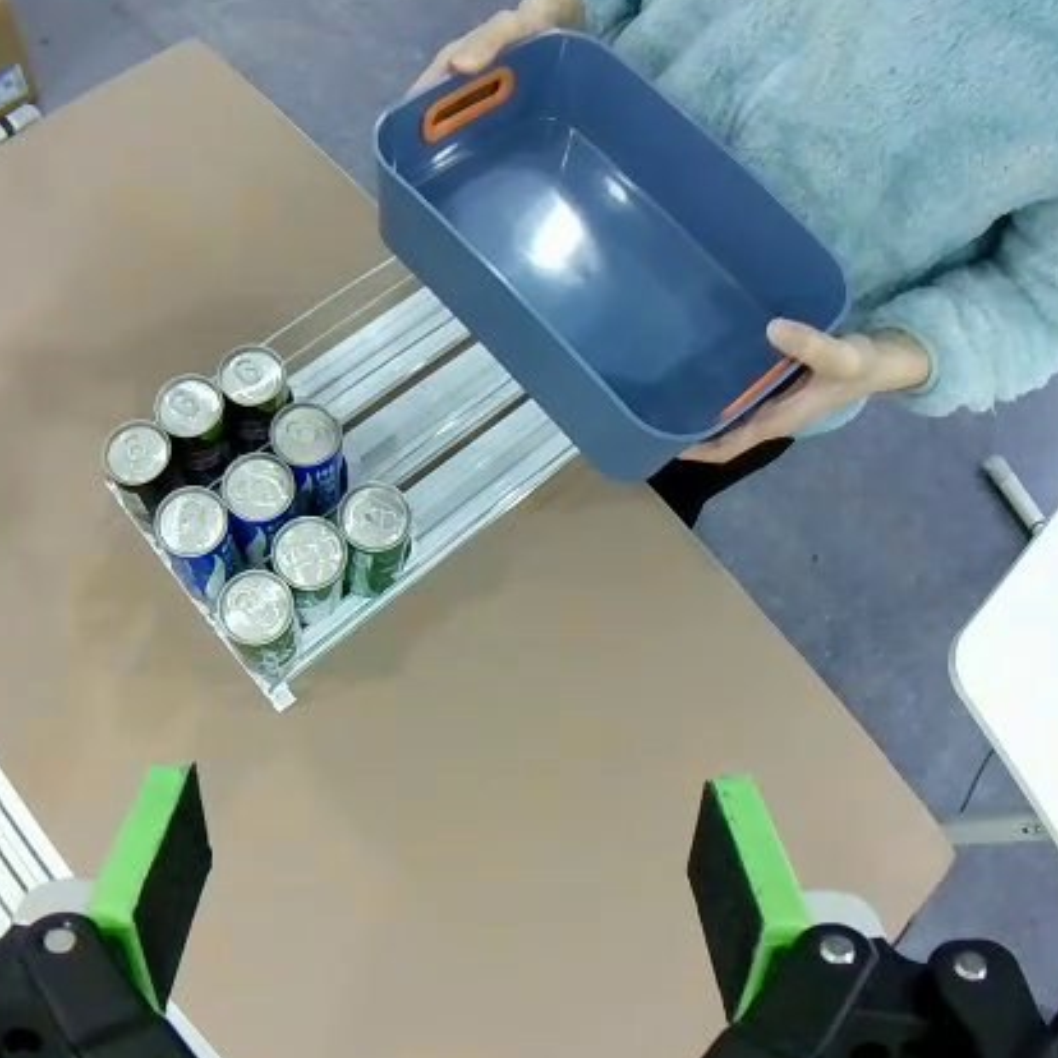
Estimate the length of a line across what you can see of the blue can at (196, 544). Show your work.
Physical span ≈ 4.6 cm
Endpoints: (170, 558), (229, 529)
Apparent span = √((229 − 170)² + (558 − 529)²) = 66 px
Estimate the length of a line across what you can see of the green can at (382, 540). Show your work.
Physical span ≈ 4.4 cm
Endpoints: (346, 540), (410, 540)
Apparent span = 410 − 346 = 64 px
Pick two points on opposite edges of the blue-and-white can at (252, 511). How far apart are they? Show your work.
Physical span ≈ 4.4 cm
Endpoints: (228, 511), (292, 511)
Apparent span = 292 − 228 = 64 px
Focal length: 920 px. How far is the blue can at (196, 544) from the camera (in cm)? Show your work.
Distance = focal length × physical span ÷ apparent span = 920 × 4.6 ÷ 66 = 64.1 cm
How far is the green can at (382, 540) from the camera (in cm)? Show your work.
Distance = focal length × physical span ÷ apparent span = 920 × 4.4 ÷ 64 = 63.3 cm
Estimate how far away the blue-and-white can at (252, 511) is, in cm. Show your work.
Distance = focal length × physical span ÷ apparent span = 920 × 4.4 ÷ 64 = 63.3 cm
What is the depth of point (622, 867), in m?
0.709
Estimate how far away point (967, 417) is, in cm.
193.0
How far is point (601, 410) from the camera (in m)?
0.520
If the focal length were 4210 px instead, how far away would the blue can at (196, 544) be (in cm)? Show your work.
Distance = focal length × physical span ÷ apparent span = 4210 × 4.6 ÷ 66 = 293.4 cm
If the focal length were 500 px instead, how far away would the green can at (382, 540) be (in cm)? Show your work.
Distance = focal length × physical span ÷ apparent span = 500 × 4.4 ÷ 64 = 34.4 cm
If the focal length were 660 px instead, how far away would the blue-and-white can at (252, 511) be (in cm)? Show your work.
Distance = focal length × physical span ÷ apparent span = 660 × 4.4 ÷ 64 = 45.4 cm
